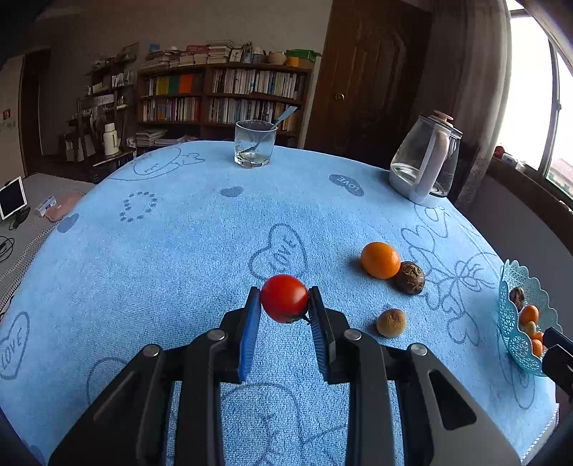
- Estimate the distance between the camera and pixel (122, 340). Answer in centimeters.
- 11.5cm
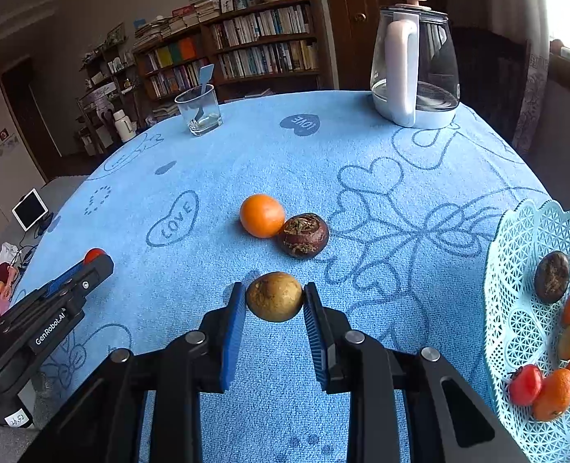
- Estimate the distance between the camera and pixel (264, 332). Answer in centimeters.
- 16.5cm
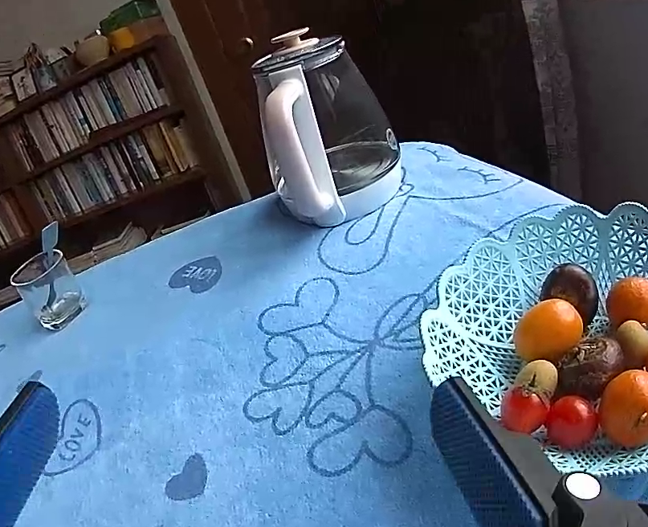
- Estimate the distance between the camera and pixel (637, 298). Answer in centimeters.
- 25.3cm
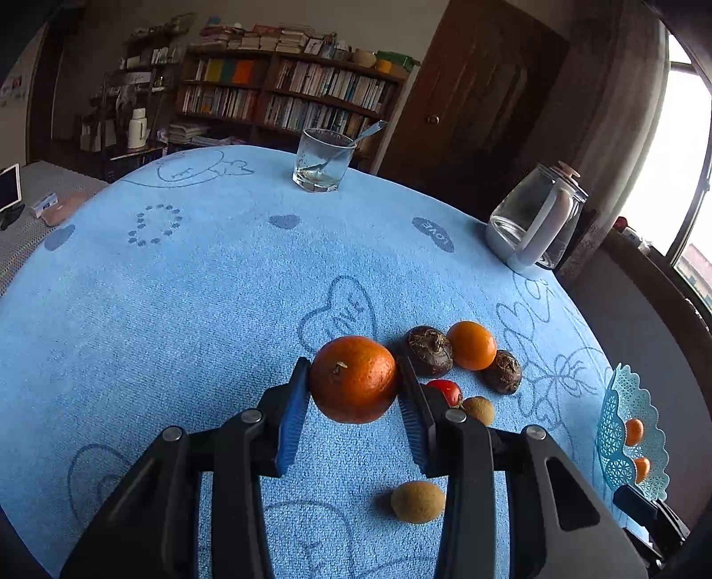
- Estimate the distance between the camera and pixel (169, 283). Answer in centimeters.
- 16.0cm
